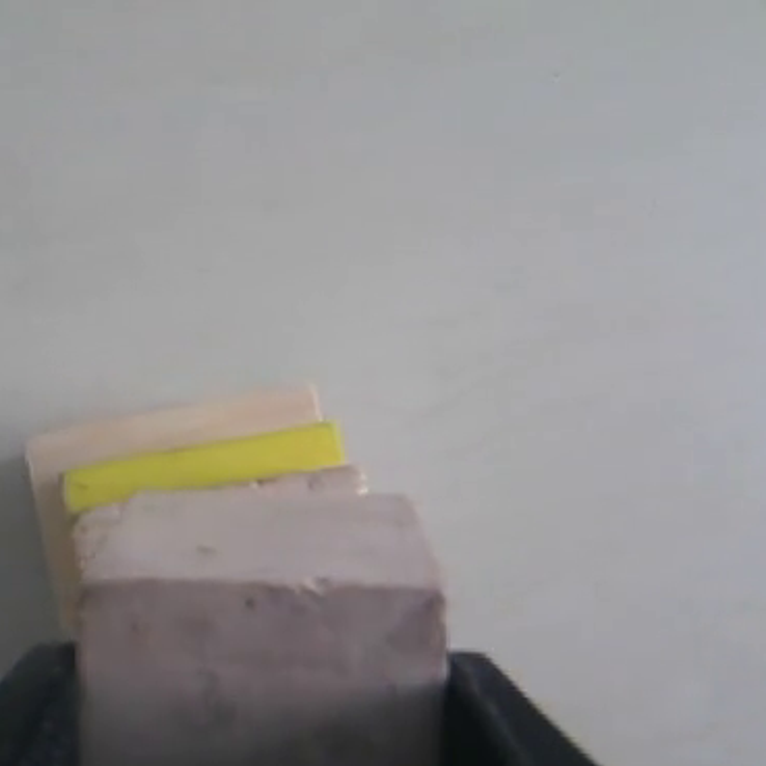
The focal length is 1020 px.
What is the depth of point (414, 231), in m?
0.367
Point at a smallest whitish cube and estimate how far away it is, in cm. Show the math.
Pixel: (264, 665)
Opposite edges: (81, 701), (441, 701)
Size in pixels = 441 - 81 = 360 px
Real size ≈ 3.6 cm
Depth = focal length · real size / size in pixels = 1020 · 3.6 / 360 = 10.2 cm
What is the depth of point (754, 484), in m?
0.380
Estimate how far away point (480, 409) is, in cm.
36.9
